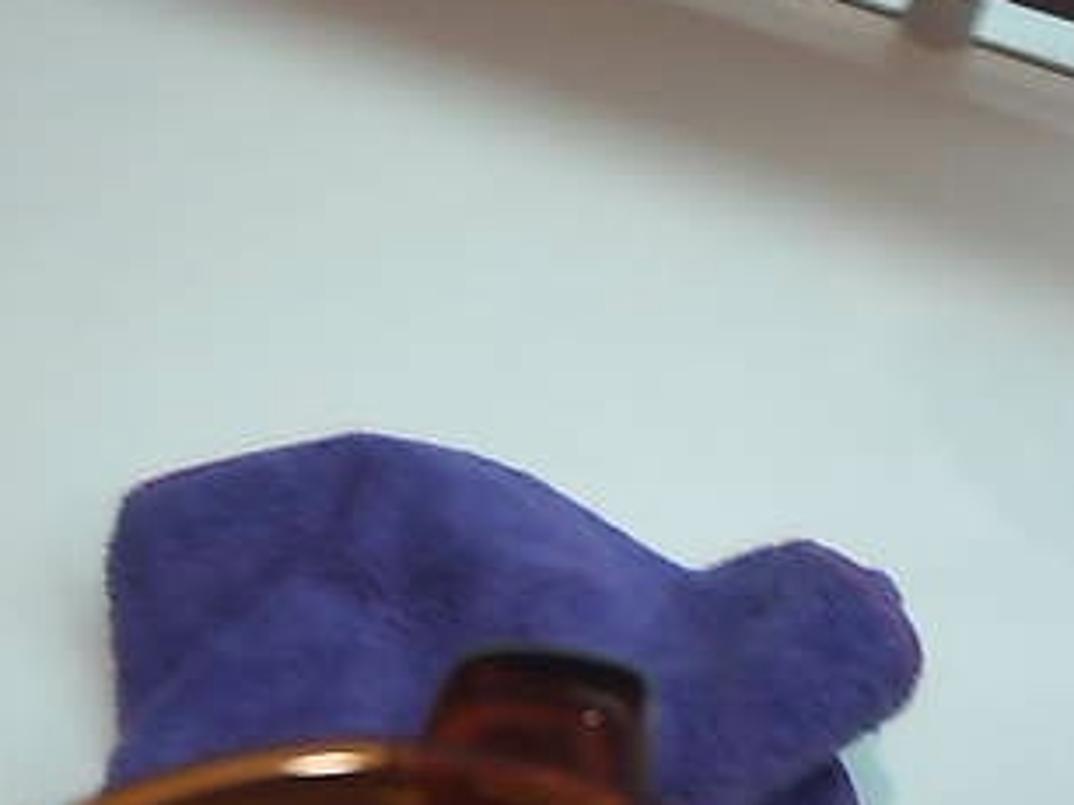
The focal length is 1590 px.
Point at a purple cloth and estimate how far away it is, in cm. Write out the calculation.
Position in the image: (306, 586)
Opposite edges: (111, 588), (893, 707)
Size in the image = sqrt((893 - 111)**2 + (707 - 588)**2) = 791 px
Actual size ~ 14.7 cm
Distance = focal length * actual size / size in the image = 1590 * 14.7 / 791 = 29.5 cm
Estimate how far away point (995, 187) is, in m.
0.453
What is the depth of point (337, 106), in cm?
43.9
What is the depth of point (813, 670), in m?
0.258
